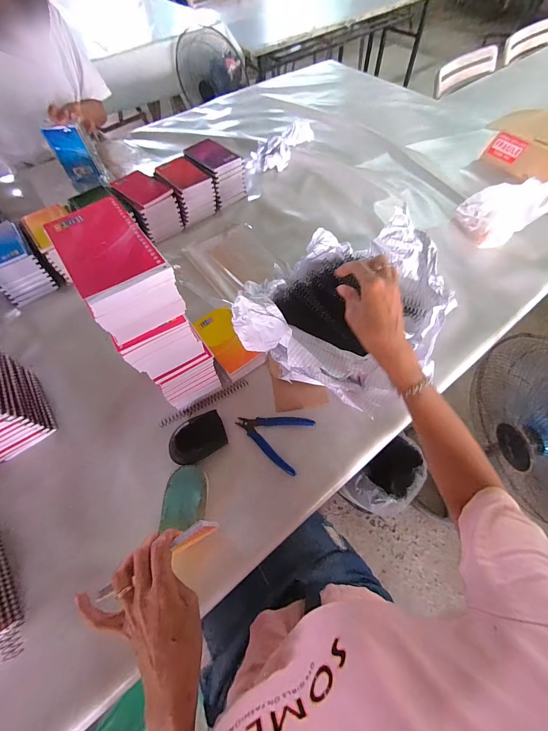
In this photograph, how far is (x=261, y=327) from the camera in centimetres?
48.6

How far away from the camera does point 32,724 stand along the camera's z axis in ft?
1.026

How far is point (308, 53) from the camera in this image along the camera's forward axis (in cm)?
200.7

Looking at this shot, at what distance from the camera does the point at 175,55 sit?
135.3 cm

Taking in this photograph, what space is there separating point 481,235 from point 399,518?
944mm

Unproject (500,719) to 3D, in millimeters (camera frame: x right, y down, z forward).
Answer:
(129, 201, 175)

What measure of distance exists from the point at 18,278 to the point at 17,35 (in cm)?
62.7

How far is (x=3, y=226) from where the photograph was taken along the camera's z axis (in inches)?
24.35

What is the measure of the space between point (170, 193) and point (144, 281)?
0.489 meters

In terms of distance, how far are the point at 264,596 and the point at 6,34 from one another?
1299 mm

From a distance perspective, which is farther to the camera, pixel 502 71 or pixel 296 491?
pixel 502 71

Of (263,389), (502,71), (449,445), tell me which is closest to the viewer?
(449,445)

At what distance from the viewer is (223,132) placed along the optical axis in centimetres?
101.2

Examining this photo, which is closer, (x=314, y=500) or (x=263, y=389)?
(x=314, y=500)

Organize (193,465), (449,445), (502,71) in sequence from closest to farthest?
(449,445), (193,465), (502,71)

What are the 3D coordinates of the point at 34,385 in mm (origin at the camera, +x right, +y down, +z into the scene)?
(-404, 33, 518)

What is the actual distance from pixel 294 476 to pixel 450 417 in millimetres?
224

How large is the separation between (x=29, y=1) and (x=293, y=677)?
1.341 meters

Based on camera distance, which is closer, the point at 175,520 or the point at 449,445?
the point at 449,445

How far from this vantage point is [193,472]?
45.2 cm

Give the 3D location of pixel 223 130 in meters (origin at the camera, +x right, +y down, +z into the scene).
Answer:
(-0.165, -0.774, 1.013)

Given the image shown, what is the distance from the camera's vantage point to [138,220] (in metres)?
0.651

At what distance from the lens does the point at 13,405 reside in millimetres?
433
